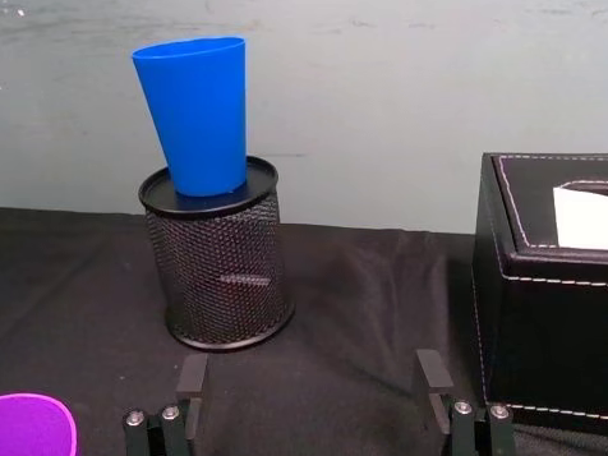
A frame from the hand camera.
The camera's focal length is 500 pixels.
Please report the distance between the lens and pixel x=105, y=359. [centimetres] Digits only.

31.2

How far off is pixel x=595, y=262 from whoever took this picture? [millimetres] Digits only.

206

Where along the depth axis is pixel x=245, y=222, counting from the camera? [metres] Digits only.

0.275

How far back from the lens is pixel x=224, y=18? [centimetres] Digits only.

67.4

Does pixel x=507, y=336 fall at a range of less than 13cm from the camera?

no

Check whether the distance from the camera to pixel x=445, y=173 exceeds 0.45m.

yes

